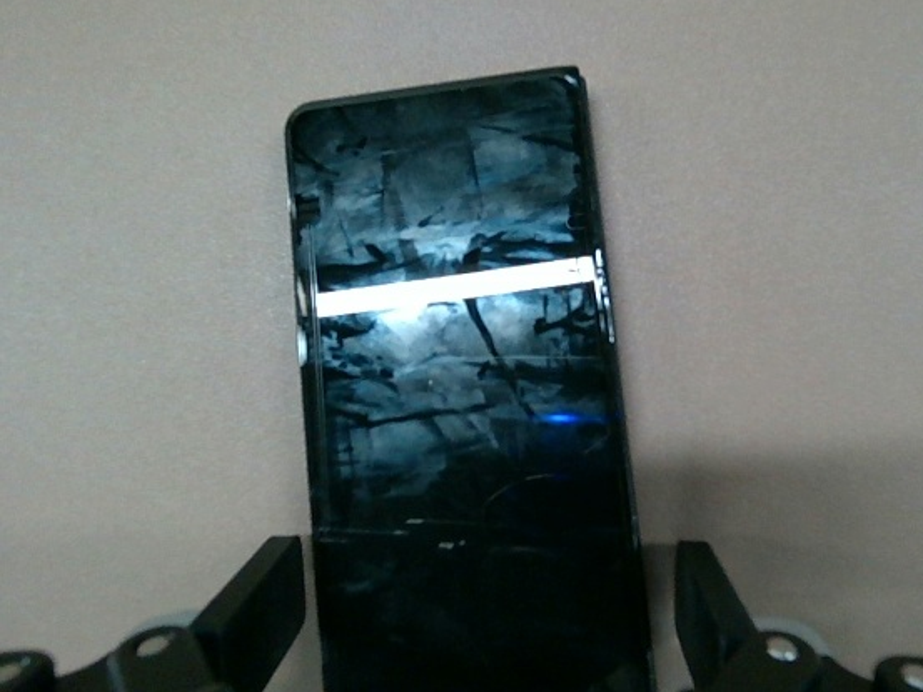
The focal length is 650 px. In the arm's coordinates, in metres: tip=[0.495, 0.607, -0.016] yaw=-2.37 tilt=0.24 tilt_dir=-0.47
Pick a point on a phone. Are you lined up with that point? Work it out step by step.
Phone: pixel (459, 372)
Spot straight below the gripper: (495, 557)
Offset right in the picture: about -0.004 m
Offset up in the picture: about 0.046 m
Picture right, in the arm's axes = (cos(yaw), sin(yaw)) = (cos(-2.37), sin(-2.37)) = (-0.717, -0.697)
Picture up, in the arm's axes = (-sin(yaw), cos(yaw)) = (0.697, -0.717)
Move = offset right * picture right + offset up * picture up = -0.004 * (-0.717, -0.697) + 0.046 * (0.697, -0.717) = (0.035, -0.030) m
New position = tip + move = (0.495, 0.607) + (0.035, -0.030) = (0.530, 0.577) m
Length of the move = sqrt(0.035^2 + (-0.030)^2) = 0.046 m
Lined up (within 0.02 m)? 0.046 >= 0.02, so no
